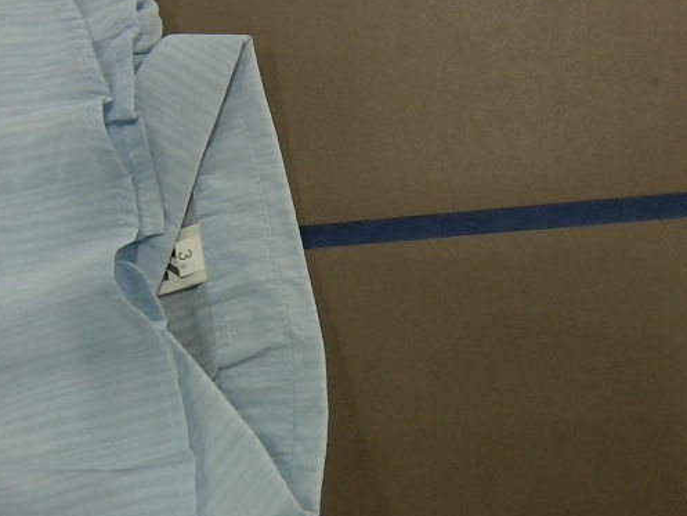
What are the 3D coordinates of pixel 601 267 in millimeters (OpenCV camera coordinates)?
(99, 4, 245)

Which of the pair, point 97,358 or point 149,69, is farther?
point 149,69

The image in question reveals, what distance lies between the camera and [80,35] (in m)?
0.293

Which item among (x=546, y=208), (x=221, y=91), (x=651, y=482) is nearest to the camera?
(x=651, y=482)

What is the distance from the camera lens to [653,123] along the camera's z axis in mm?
255

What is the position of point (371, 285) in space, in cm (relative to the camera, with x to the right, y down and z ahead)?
(1.1, 1.1, 25.5)

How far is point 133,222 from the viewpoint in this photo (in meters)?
0.268

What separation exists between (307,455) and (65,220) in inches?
5.57

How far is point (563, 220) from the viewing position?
0.824 ft

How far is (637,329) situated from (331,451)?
12.4 centimetres

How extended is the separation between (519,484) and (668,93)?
164 mm

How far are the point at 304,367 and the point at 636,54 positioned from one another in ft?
0.600

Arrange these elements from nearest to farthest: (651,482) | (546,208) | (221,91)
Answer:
(651,482)
(546,208)
(221,91)

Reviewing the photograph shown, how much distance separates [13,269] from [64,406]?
6.3cm

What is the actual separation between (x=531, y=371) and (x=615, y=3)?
0.155m

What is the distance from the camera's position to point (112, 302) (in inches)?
10.29

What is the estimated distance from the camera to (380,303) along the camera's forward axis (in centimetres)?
25.3

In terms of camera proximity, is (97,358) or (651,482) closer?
(651,482)

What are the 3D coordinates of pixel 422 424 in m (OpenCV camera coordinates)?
(0.030, 0.063, 0.241)

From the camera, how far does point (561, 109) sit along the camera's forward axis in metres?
0.260

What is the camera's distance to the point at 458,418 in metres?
0.240

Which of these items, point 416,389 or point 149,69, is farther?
point 149,69

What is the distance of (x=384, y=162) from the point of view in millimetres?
265
